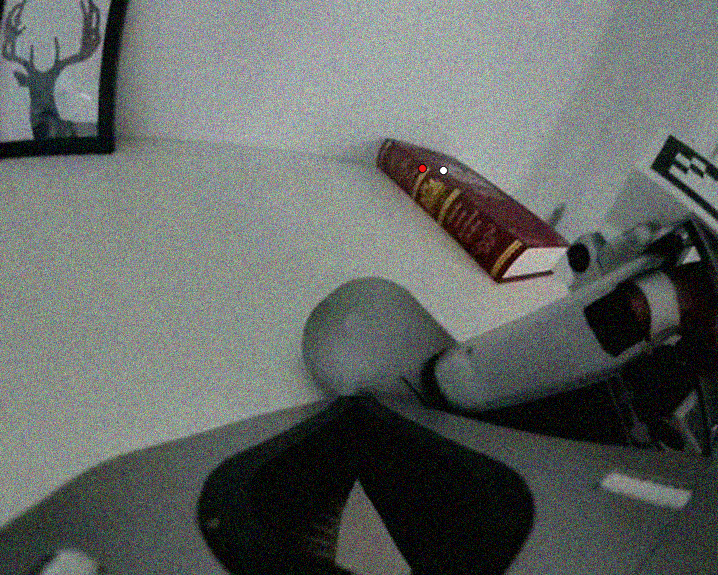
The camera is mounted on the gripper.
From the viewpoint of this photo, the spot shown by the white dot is 34.5 cm away.
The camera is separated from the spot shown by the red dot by 33.6 cm.
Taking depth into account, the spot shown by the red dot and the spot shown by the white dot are 3.2 cm apart.
